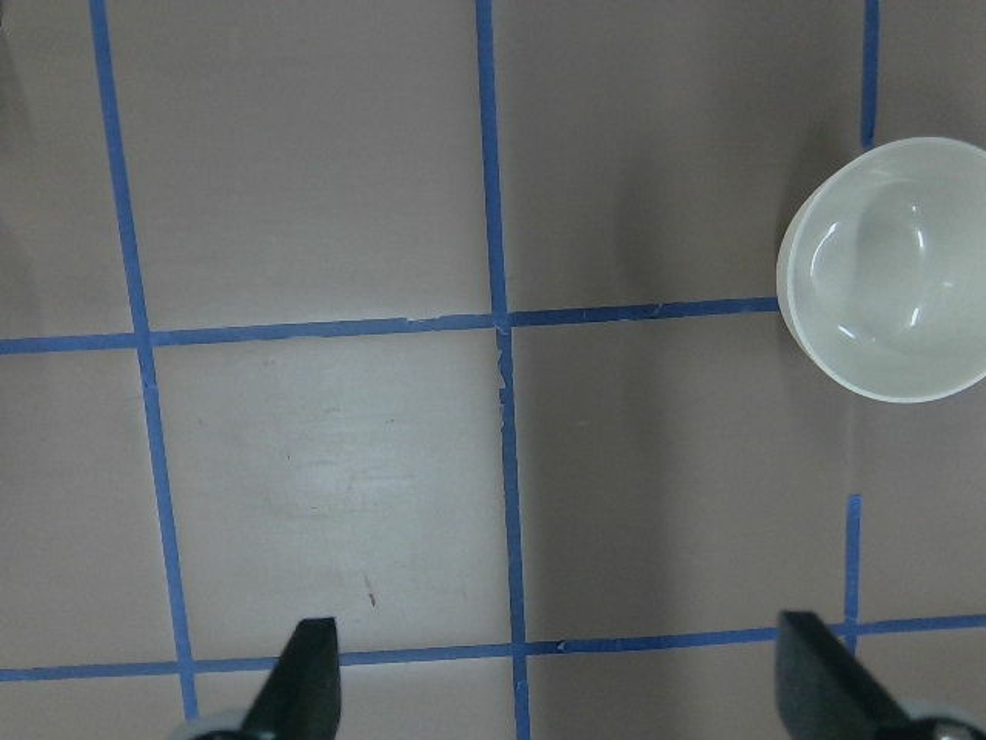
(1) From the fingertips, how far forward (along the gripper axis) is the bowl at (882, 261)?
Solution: about 32.0 cm
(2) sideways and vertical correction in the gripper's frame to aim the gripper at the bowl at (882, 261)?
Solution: 23.6 cm to the right; 9.5 cm up
